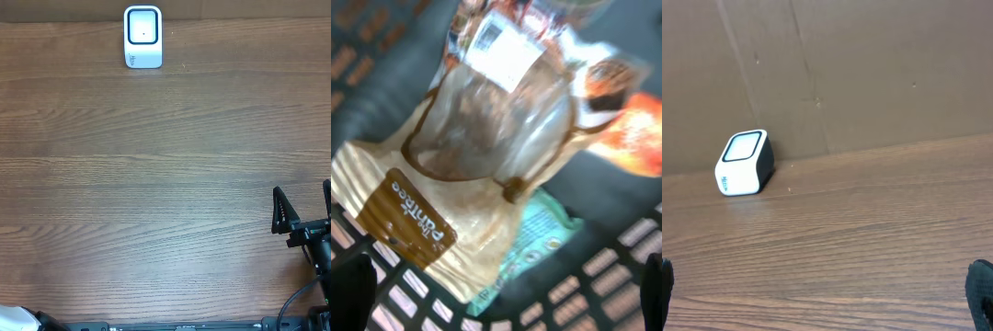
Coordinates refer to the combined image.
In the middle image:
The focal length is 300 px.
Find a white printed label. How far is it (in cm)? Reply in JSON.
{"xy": [507, 50], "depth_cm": 20.7}
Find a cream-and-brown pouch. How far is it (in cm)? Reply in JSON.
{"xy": [466, 175], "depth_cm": 22.1}
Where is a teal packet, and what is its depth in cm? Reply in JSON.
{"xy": [539, 240], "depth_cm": 23.4}
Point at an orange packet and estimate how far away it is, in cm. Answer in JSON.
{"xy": [640, 133], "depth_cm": 21.3}
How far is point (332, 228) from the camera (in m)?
0.22
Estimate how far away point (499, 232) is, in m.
0.21
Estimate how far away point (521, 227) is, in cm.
23.1
